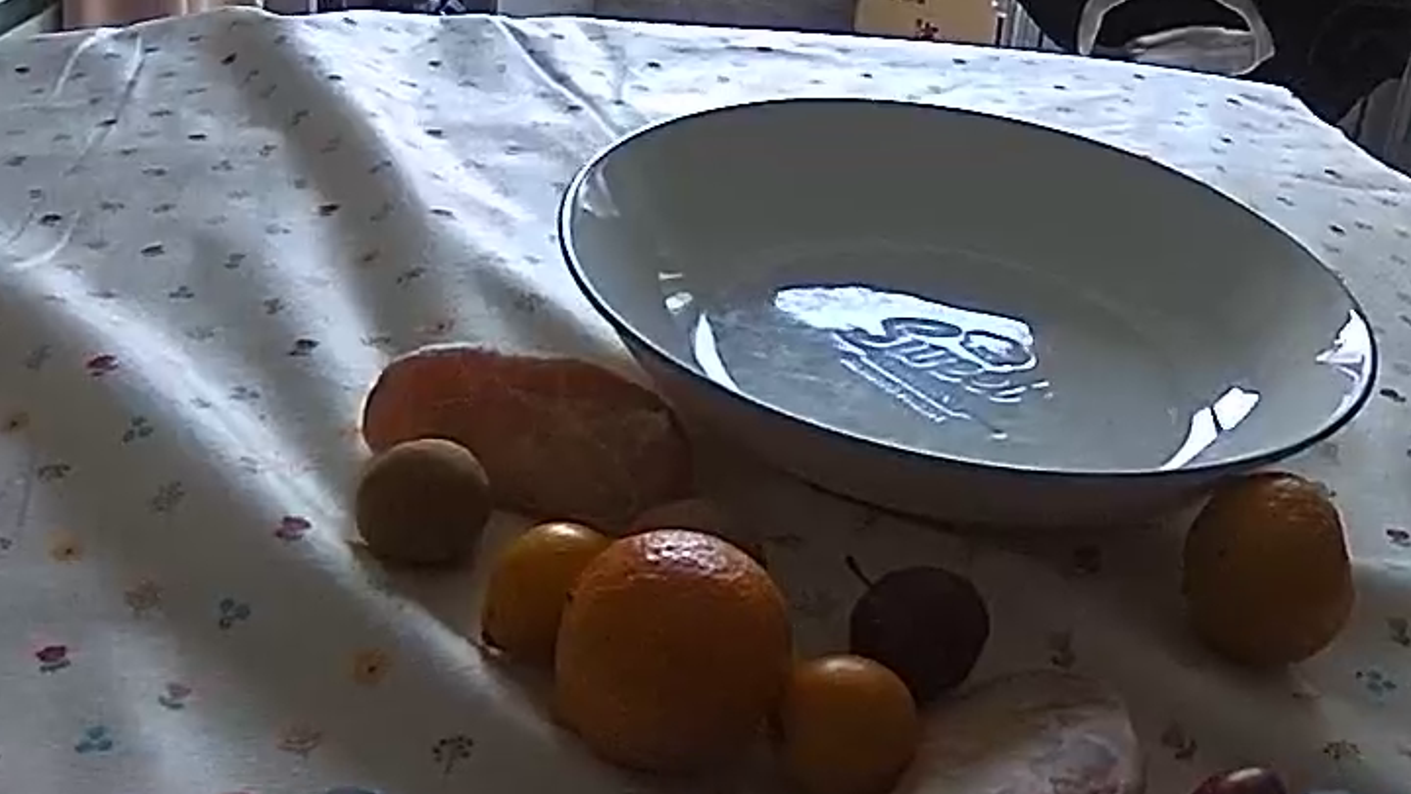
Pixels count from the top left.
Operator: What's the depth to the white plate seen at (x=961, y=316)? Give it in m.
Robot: Looks like 0.401 meters.
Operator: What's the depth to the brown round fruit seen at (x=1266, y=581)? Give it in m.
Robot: Looks like 0.282 meters.
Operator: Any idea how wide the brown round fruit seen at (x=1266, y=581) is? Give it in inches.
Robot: The brown round fruit seen at (x=1266, y=581): about 1.4 inches.
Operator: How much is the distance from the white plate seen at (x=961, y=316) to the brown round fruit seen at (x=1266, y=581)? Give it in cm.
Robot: ~14.4 centimeters
